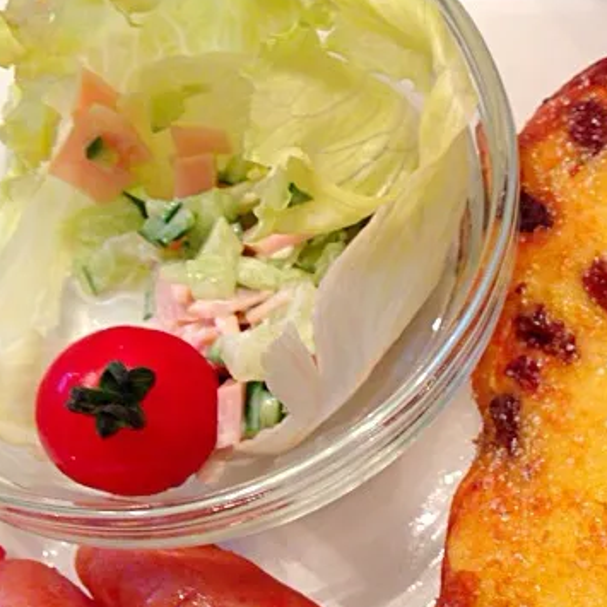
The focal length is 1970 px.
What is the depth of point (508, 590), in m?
0.298
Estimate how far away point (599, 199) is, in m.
0.326
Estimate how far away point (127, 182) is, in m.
0.338
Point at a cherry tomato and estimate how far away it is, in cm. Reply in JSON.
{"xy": [129, 411], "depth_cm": 29.6}
